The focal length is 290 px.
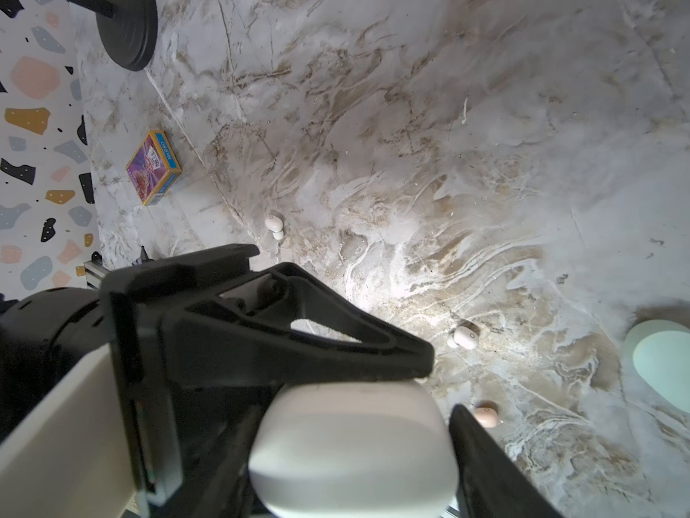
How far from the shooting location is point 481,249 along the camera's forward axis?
243 millimetres

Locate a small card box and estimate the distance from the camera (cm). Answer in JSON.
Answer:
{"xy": [154, 168], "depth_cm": 41.1}

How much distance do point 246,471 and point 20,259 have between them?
72.4 centimetres

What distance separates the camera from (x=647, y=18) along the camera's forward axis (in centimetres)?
16.8

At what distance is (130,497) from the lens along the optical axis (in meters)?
0.101

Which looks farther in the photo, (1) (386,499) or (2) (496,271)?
(2) (496,271)

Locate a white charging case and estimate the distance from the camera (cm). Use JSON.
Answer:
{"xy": [352, 448], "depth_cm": 7.6}

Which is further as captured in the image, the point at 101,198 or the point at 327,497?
the point at 101,198

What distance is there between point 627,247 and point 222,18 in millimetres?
432

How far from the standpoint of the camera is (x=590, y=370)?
8.69 inches

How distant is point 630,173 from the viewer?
0.186 metres

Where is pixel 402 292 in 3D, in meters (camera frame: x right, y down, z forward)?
(0.058, 0.031, 0.287)

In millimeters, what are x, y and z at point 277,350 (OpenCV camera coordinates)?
(-20, 26, 88)

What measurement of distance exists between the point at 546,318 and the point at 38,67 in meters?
0.801

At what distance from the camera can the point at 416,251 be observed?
0.888 feet

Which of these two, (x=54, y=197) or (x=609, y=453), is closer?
(x=609, y=453)

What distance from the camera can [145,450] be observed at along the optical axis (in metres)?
0.099

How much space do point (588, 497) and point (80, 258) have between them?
866mm

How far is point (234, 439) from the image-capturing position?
79mm
